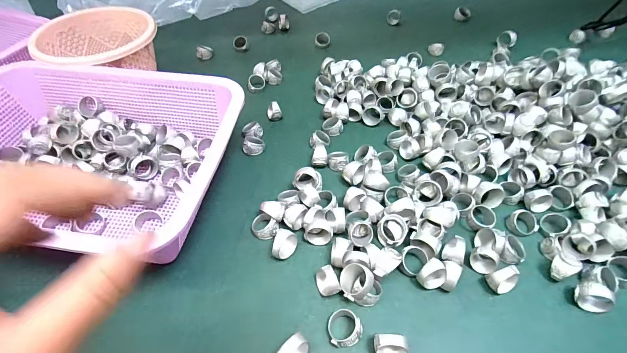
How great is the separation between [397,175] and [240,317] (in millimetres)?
223

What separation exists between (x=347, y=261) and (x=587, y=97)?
32.5 cm

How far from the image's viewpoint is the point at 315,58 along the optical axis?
1.805 feet

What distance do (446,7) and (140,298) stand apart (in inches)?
28.51

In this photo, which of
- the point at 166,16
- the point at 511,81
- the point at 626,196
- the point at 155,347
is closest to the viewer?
the point at 155,347

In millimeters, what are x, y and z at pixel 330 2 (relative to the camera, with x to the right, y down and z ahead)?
(35, -362, 686)

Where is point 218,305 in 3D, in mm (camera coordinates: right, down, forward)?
(-83, 112, 285)

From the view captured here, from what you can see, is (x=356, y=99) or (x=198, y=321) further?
(x=356, y=99)

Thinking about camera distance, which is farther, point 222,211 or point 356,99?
point 356,99

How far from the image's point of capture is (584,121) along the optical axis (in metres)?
0.375

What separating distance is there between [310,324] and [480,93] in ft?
1.182

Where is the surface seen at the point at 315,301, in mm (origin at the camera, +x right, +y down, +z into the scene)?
(1, 108, 288)

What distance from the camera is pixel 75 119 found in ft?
1.267

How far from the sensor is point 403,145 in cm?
40.3

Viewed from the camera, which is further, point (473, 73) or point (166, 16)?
point (166, 16)

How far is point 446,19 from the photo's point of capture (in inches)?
25.40

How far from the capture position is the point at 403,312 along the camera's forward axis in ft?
0.936

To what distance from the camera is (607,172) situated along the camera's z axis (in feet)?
1.213

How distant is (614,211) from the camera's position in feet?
1.084

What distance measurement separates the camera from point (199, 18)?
605 millimetres

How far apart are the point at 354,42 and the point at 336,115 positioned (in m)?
0.222

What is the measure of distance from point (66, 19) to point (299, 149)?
0.374 m

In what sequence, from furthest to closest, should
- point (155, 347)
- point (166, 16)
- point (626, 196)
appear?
point (166, 16) → point (626, 196) → point (155, 347)
